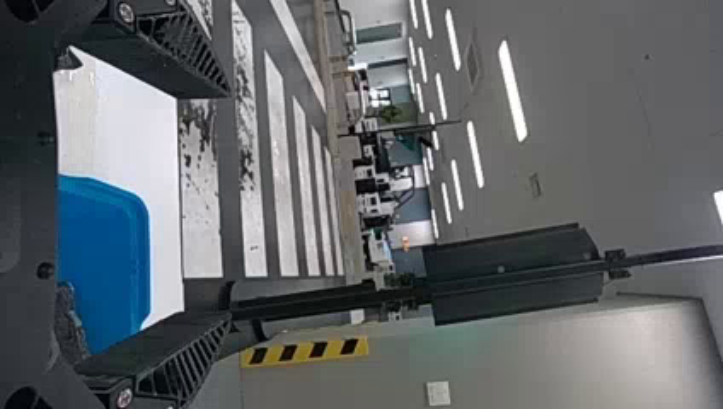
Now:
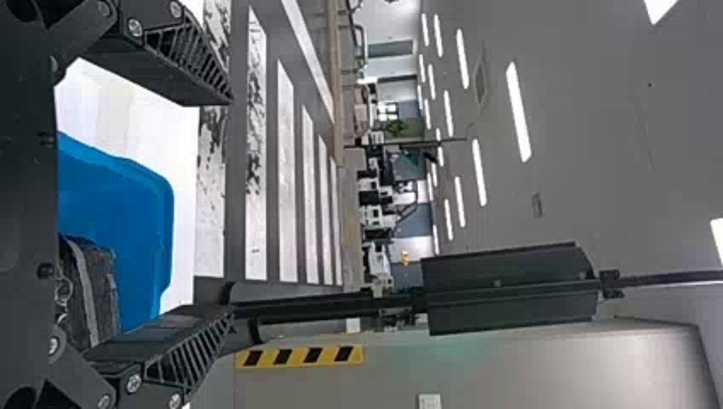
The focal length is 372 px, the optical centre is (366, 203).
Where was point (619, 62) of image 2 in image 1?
[614, 34]
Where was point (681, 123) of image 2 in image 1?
[680, 94]
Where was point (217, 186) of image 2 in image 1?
[210, 185]
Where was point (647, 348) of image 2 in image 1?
[652, 324]
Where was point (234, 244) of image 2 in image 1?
[231, 243]
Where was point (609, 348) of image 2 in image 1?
[615, 326]
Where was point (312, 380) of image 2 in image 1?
[319, 376]
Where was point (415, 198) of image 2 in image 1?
[412, 183]
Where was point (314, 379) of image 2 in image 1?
[321, 374]
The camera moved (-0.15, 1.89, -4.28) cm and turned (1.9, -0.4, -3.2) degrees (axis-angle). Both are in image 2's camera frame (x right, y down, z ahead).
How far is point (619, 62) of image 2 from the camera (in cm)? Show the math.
In image 1: (614, 34)
Lens distortion: small
Without the rotation = (614, 34) rotated by (-1.9, 0.4, 3.2) degrees = (623, 62)
Shift in x = 623 - 619 = 4 px, too small to triangulate
Depth by eye ~ 269.9 cm
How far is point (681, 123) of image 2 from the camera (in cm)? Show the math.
In image 1: (680, 94)
Lens distortion: small
Without the rotation = (680, 94) rotated by (-1.9, 0.4, 3.2) degrees = (687, 124)
Shift in x = 687 - 681 = 6 px, too small to triangulate
Depth by eye ~ 218.4 cm
